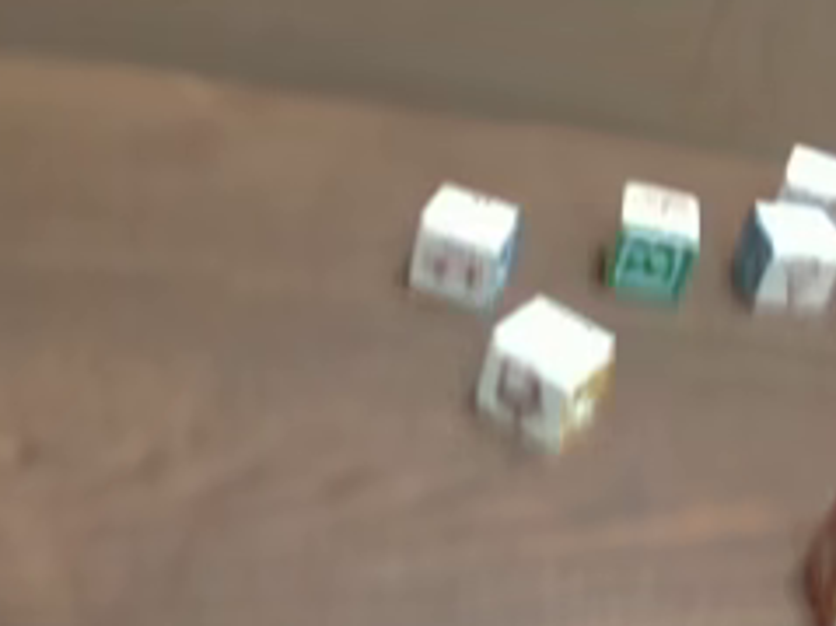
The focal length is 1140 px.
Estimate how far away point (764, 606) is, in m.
0.317
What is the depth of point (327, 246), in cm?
43.2
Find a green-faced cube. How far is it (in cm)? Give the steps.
Pixel: (652, 253)
Endpoints: (643, 299), (668, 190)
Size in the image = sqrt((668 - 643)**2 + (299 - 190)**2) = 112 px
Real size ~ 4.3 cm
Depth = focal length * real size / size in the image = 1140 * 4.3 / 112 = 43.8 cm
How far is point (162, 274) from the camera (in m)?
0.400
